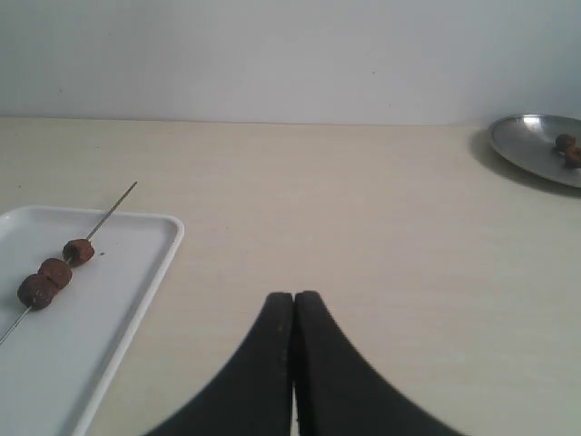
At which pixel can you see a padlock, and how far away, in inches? can't see any padlock
How far away does the surface at [276, 326] sit from the point where this was shot? about 3.8 inches
Give a pixel on a round metal dish, and its distance along the optical axis in inches. [526, 144], 23.9 inches
Camera distance of the surface at [83, 133]? about 25.0 inches
